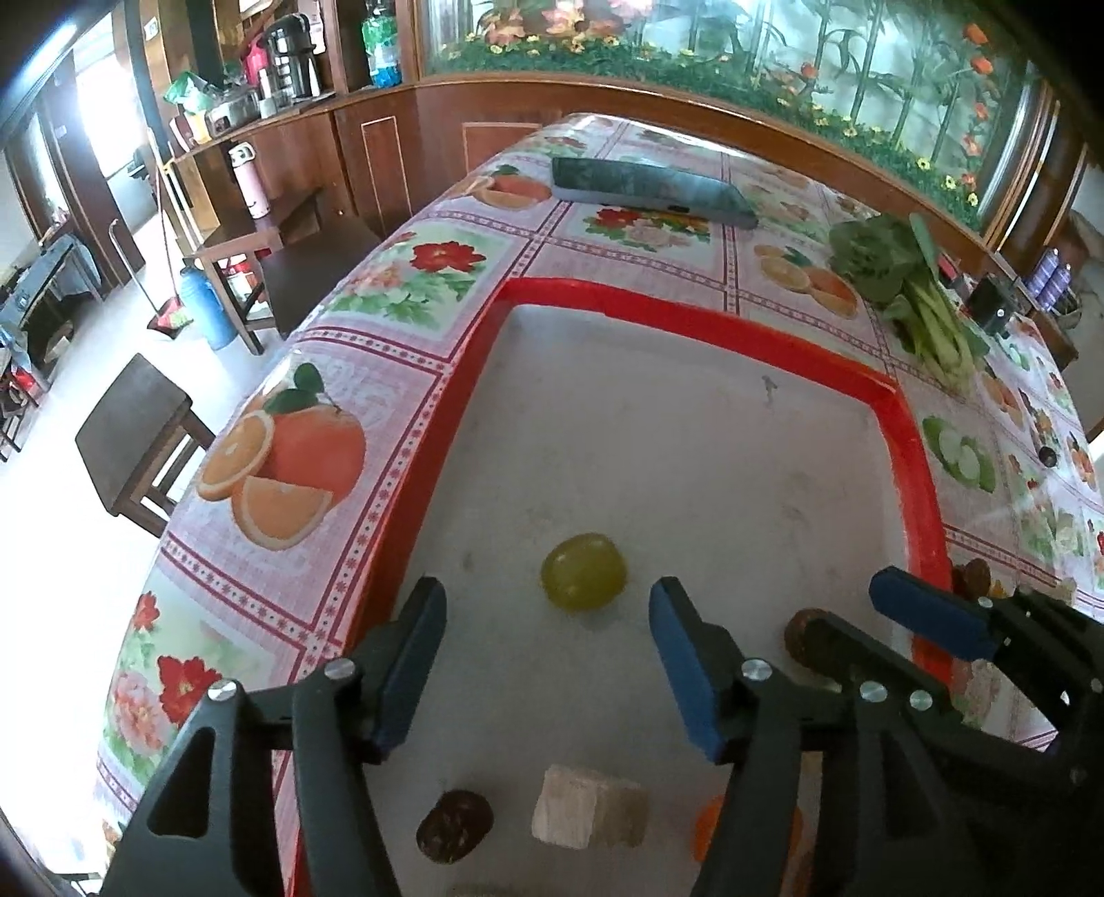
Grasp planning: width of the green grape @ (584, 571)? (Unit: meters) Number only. 0.027
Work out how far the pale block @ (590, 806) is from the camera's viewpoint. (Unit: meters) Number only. 0.080
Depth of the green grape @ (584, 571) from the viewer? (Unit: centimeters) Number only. 12.3
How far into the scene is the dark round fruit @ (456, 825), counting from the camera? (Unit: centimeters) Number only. 8.5
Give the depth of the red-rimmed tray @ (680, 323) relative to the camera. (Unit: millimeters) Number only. 168
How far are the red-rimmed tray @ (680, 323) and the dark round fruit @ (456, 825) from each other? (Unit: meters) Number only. 0.199
